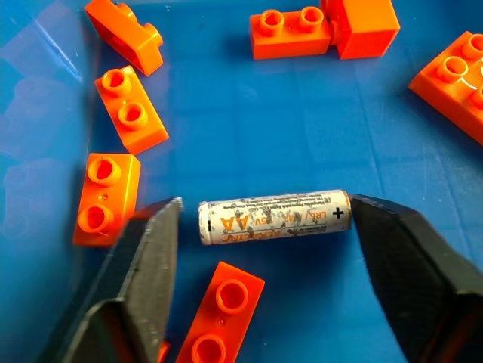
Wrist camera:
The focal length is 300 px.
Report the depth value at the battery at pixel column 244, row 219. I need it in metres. Maybe 0.096 metres.
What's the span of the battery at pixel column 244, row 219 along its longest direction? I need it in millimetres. Around 49 millimetres, longest side.
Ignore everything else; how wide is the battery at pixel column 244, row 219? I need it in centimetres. Maybe 1.4 centimetres.
